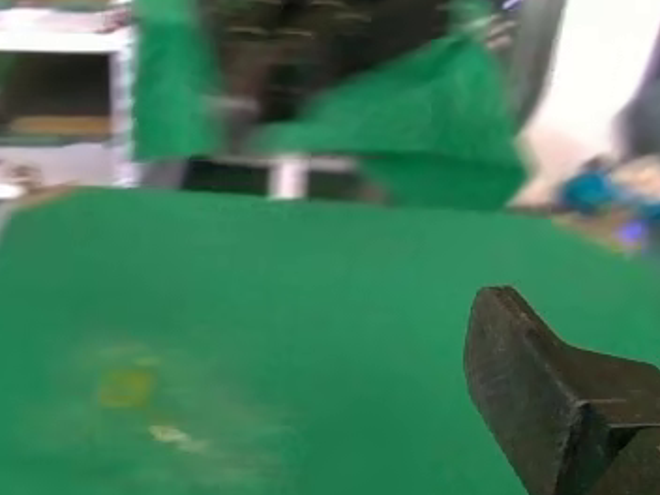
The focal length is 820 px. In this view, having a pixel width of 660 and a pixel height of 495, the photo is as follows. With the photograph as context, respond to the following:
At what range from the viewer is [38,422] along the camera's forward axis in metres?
0.562

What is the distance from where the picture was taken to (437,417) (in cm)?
61.2

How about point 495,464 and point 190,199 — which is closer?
point 495,464

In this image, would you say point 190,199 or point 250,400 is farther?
point 190,199

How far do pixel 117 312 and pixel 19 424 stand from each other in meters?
0.147

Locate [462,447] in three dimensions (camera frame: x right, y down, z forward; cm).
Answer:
(8.7, 13.8, 59.1)

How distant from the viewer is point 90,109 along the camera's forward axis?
192.9 cm

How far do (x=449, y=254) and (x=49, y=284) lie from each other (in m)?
0.368

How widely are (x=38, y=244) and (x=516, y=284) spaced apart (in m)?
0.438

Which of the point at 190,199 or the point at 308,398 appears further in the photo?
the point at 190,199

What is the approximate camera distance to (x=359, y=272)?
0.760 m

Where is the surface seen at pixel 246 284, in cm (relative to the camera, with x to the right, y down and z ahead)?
(-7.6, 3.3, 72.9)

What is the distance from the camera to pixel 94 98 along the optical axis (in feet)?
6.505

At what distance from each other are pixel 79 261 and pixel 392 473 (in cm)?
35.0

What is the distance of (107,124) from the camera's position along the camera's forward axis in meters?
1.879

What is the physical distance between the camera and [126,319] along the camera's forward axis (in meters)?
0.672

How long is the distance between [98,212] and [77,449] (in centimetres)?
32.4

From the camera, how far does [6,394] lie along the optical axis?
580 mm

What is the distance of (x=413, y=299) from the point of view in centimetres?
73.4

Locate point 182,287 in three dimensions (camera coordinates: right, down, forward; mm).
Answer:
(-132, 36, 717)

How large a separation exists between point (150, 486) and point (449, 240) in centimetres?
40.3
